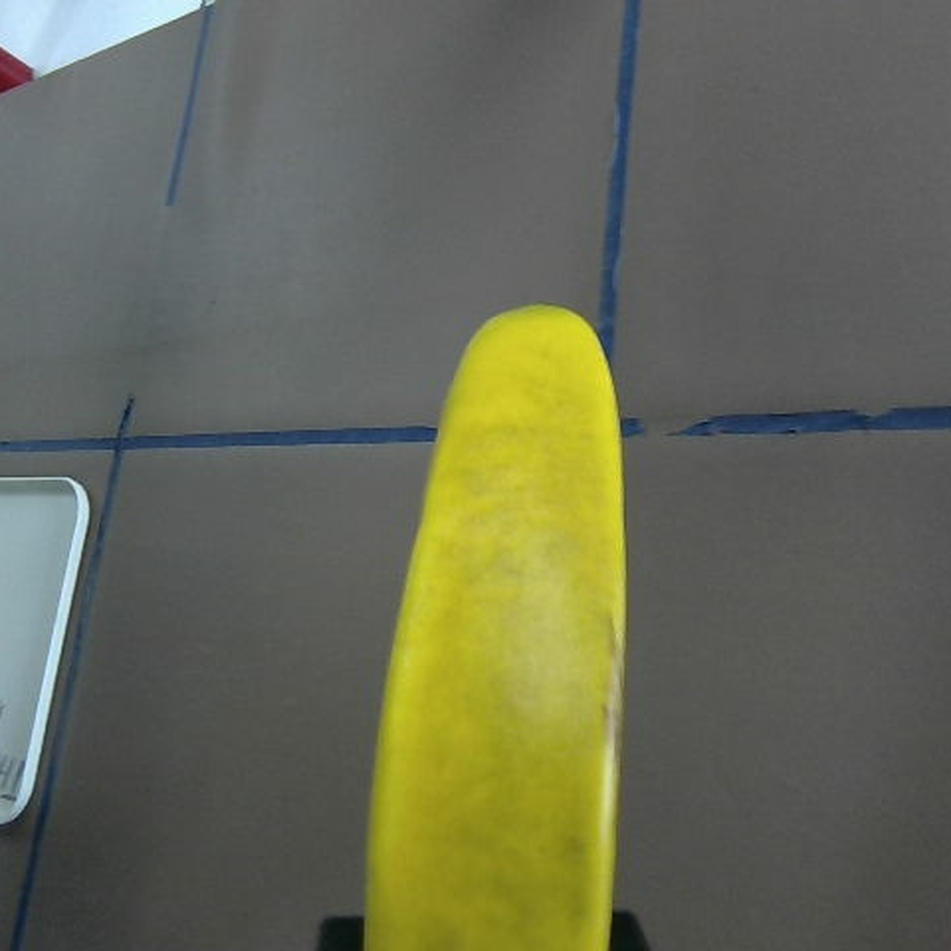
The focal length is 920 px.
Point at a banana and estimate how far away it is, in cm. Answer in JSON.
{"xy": [498, 743], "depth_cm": 11.9}
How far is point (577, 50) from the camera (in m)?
0.56
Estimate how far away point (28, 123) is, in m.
0.94
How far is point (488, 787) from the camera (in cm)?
11.8
